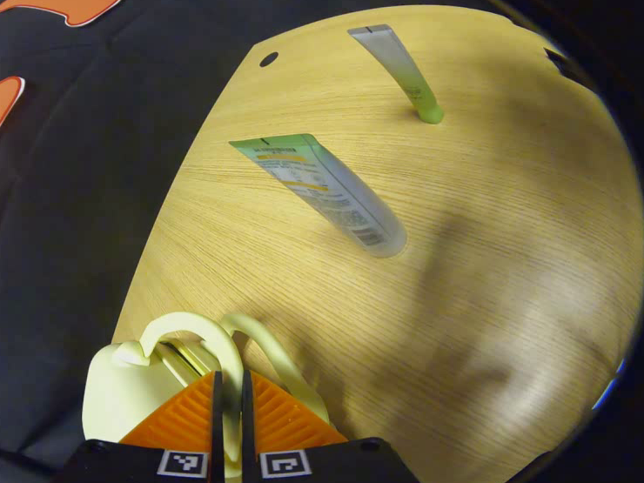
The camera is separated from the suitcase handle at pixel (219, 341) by 13.4 cm.
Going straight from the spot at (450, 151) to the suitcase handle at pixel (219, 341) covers 26.1 cm.
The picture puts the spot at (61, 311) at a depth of 38.1 cm.
